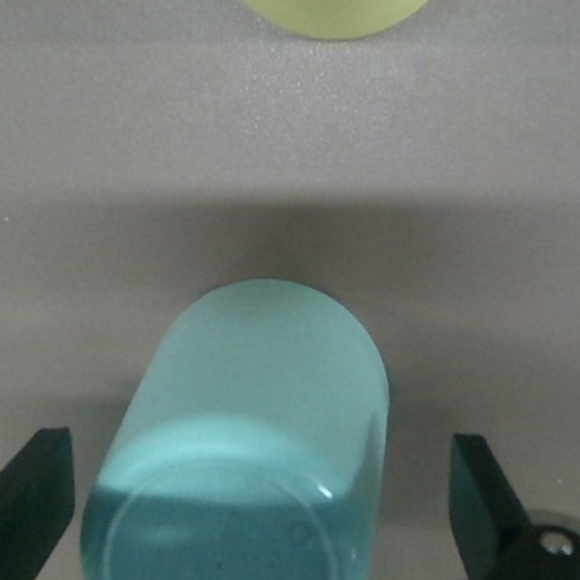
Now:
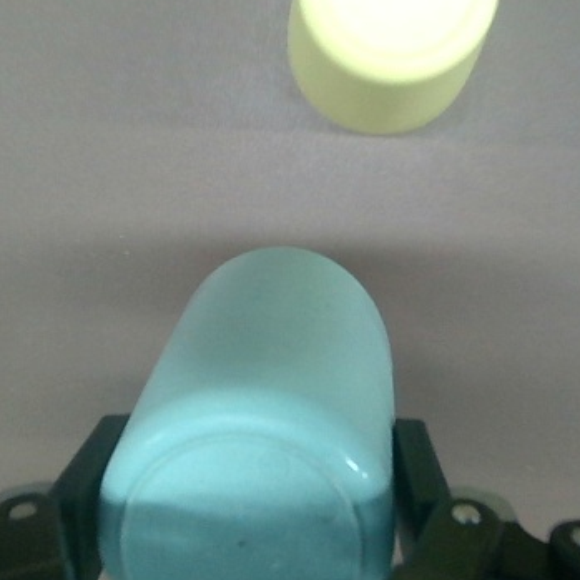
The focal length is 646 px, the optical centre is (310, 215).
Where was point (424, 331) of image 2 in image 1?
[413, 307]
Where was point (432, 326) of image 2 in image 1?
[424, 300]
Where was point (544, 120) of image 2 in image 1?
[568, 8]
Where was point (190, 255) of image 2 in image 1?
[91, 218]
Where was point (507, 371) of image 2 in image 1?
[527, 355]
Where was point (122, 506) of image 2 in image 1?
moved
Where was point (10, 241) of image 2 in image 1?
out of view
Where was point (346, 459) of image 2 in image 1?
moved
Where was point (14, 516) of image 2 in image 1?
on the gripper
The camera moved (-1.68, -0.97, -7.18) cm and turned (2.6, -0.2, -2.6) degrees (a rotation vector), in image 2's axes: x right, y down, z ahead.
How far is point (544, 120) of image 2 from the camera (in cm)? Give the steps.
In image 1: (568, 8)
Lens distortion: small
With the camera's turn undone = (568, 8) rotated by (-2.6, 0.2, 2.6) degrees = (576, 51)
Shift in y = 51 - 120 = -69 px
Pixels from centre = 51 - 215 = -164 px
Depth = (focal length · move down - pixels from centre · move ahead) / shift = (646 · (-0.97) - (-164) · (-7.18)) / (-69) = (-626.62 - 1177.52) / (-69) = -1804.14 / (-69) = 26.1 cm
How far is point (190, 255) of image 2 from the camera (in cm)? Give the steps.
In image 1: (91, 218)
Lens distortion: small
With the camera's turn undone = (91, 218) rotated by (-2.6, 0.2, 2.6) degrees = (93, 237)
Shift in x = 93 - 190 = -97 px
Pixels from centre = 93 - 310 = -217 px
Depth = (focal length · move right - pixels from centre · move ahead) / shift = (646 · (-1.68) - (-217) · (-7.18)) / (-97) = (-1085.28 - 1558.06) / (-97) = -2643.34 / (-97) = 27.3 cm
